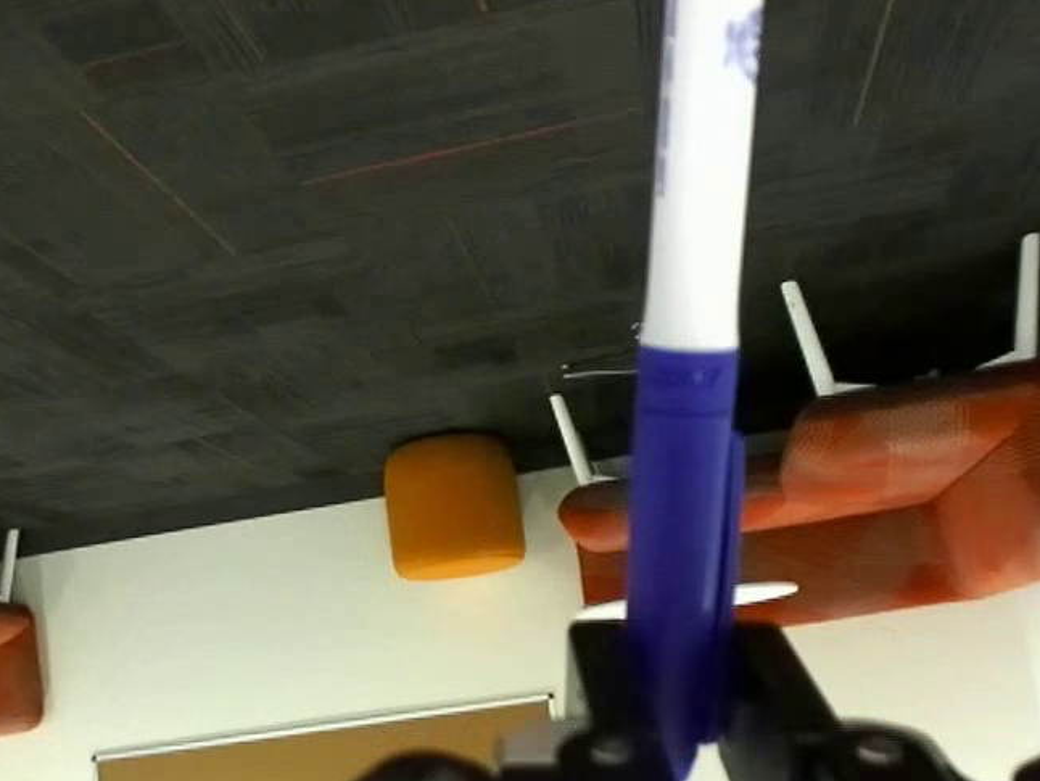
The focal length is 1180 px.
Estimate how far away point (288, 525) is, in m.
4.94
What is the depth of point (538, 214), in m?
2.50
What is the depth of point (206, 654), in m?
4.93
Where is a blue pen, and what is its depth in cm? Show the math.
Pixel: (686, 450)
Edges: (640, 379), (737, 383)
Size in the image = sqrt((737 - 640)^2 + (383 - 379)^2) = 97 px
Real size ≈ 1.2 cm
Distance = focal length * real size / size in the image = 1180 * 1.2 / 97 = 14.6 cm
